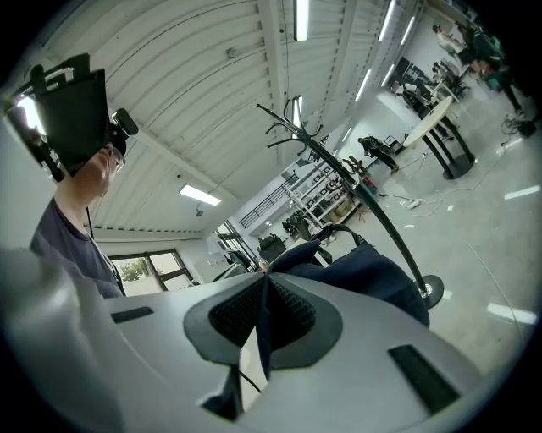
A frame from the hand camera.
### whether the point at x=251, y=122 is farther from the viewer than the coat rack seen at x=355, y=188
Answer yes or no. Answer "None" if you can't see it.
yes

